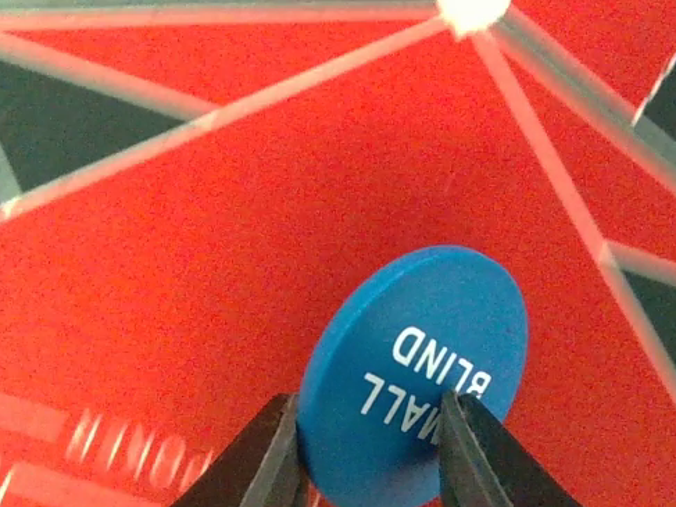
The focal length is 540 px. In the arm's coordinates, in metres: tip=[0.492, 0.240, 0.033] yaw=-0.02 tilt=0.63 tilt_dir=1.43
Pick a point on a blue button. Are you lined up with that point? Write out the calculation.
Blue button: at (436, 324)
Spot straight below the gripper: (372, 426)
Gap right in the image ≈ 0.009 m
Gap up in the image ≈ 0.018 m
Image right, in the arm's axes = (cos(yaw), sin(yaw)) = (cos(-0.02), sin(-0.02)) = (1.000, -0.020)
Image up, in the arm's axes = (-sin(yaw), cos(yaw)) = (0.020, 1.000)
Move = gap right · image right + gap up · image up = 0.009 · (1.000, -0.020) + 0.018 · (0.020, 1.000) = (0.009, 0.018) m
Target = tip + move = (0.492, 0.240) + (0.009, 0.018) = (0.501, 0.258) m
Length of the move = √(0.009² + 0.018²) = 0.02012 m
Lined up (within 0.02 m)? 0.02012 ≥ 0.02, so no
